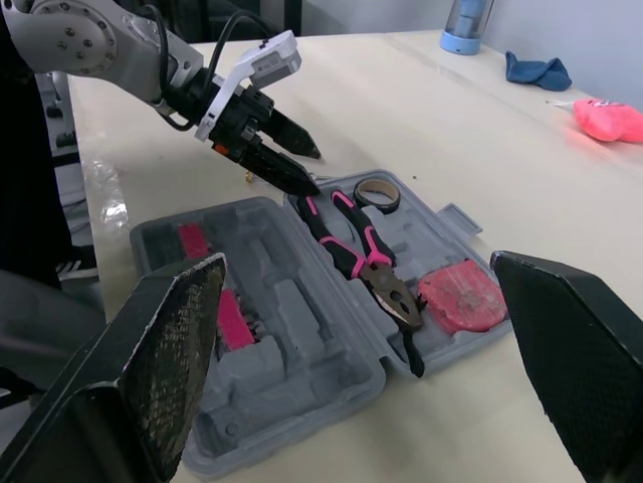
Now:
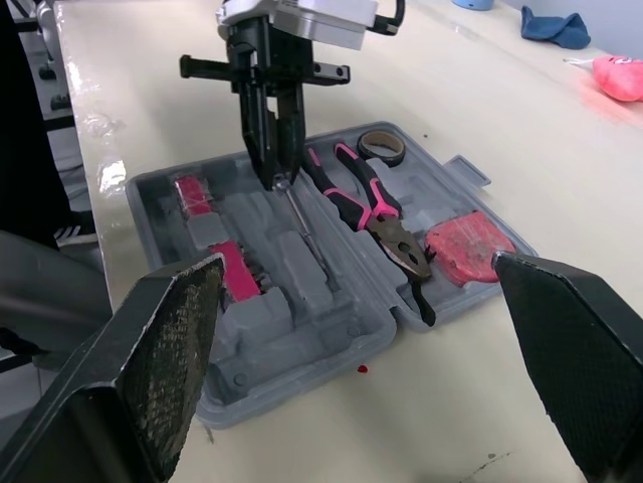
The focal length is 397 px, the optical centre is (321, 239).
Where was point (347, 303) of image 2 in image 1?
[338, 352]
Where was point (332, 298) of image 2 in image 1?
[323, 347]
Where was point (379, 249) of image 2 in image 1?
[371, 297]
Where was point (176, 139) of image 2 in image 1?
[178, 185]
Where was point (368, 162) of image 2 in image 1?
[363, 210]
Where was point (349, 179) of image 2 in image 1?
[345, 227]
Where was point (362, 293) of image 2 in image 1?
[353, 342]
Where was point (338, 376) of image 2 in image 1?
[328, 427]
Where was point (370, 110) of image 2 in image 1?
[365, 157]
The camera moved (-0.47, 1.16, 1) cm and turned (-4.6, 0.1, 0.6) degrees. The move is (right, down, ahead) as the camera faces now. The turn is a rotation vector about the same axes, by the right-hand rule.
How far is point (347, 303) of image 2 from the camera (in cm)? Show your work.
In image 1: (338, 352)
Lens distortion: small
Without the rotation = (338, 352) rotated by (4.6, -0.1, -0.6) degrees = (338, 318)
Disparity in y = 318 - 303 = 15 px
Pixels from centre = 318 - 239 = 79 px
Depth = (focal length * move down - pixels from centre * move ahead) / disparity = (397 * 1.16 - 79 * 1) / 15 = (460.52 - 79) / 15 = 381.52 / 15 = 25.4 cm
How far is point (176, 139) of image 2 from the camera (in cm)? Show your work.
In image 1: (178, 185)
Lens distortion: small
Without the rotation = (178, 185) rotated by (4.6, -0.1, -0.6) degrees = (174, 154)
Disparity in y = 154 - 139 = 15 px
Pixels from centre = 154 - 239 = -85 px
Depth = (focal length * move down - pixels from centre * move ahead) / disparity = (397 * 1.16 - (-85) * 1) / 15 = (460.52 - (-85)) / 15 = 545.52 / 15 = 36.4 cm
